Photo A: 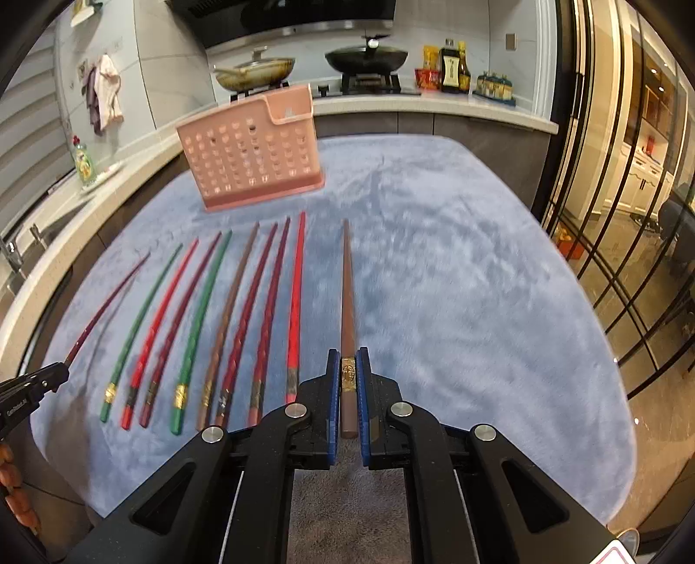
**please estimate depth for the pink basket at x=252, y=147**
Somewhere near 29.0cm.

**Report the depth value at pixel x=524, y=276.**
Roughly 21.2cm.

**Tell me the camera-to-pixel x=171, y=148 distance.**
Close to 57.2cm.

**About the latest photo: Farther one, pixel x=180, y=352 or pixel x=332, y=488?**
Pixel x=180, y=352 is further away.

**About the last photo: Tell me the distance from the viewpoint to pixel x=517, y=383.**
The depth is 14.9cm.

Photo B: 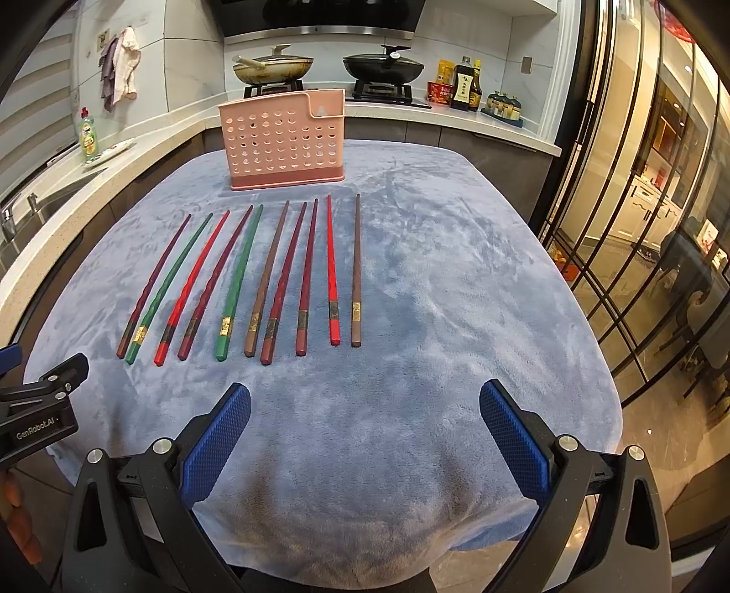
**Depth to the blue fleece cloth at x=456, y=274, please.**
26.9cm from the camera.

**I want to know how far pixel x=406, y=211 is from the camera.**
Around 34.6cm.

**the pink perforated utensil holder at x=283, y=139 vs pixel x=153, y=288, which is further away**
The pink perforated utensil holder at x=283, y=139 is the more distant one.

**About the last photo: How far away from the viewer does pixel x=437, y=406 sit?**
About 17.8cm from the camera.

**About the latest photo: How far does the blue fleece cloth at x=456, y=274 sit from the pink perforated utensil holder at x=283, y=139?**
Roughly 30.2cm.

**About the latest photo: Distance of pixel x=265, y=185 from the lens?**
Roughly 38.7cm.

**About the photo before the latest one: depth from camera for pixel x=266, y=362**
Estimated at 18.0cm.

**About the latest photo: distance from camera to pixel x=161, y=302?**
I'd estimate 22.6cm.

